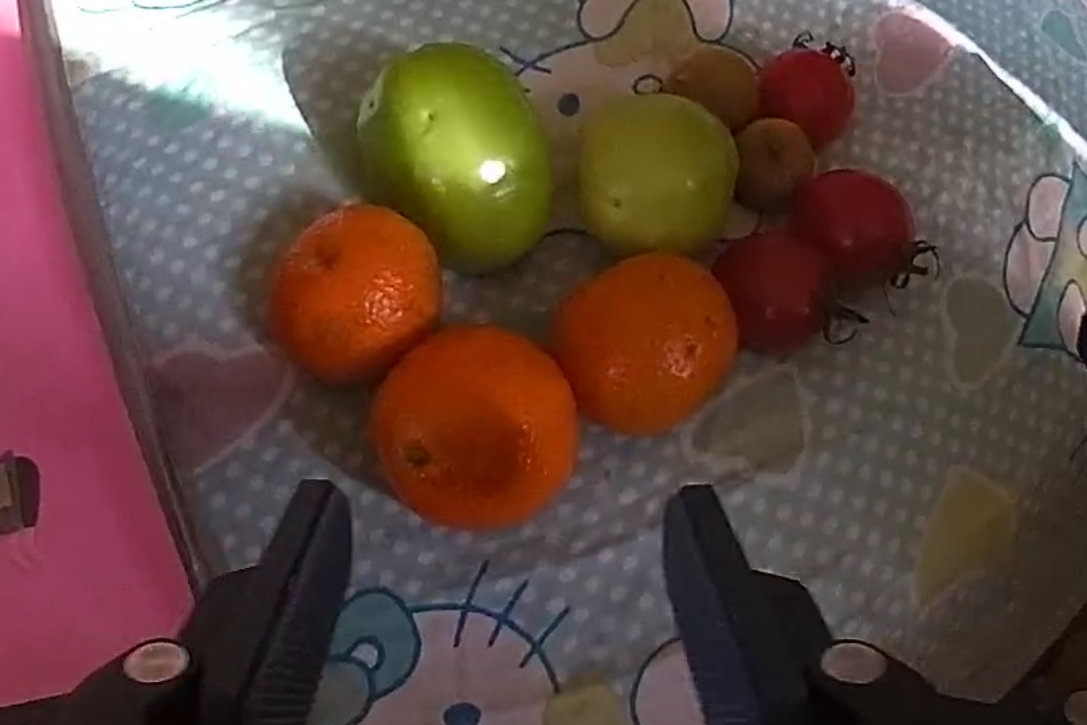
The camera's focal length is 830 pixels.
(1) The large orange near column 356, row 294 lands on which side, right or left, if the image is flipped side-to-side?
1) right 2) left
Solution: 1)
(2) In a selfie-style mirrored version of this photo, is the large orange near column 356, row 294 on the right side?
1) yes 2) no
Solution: 1)
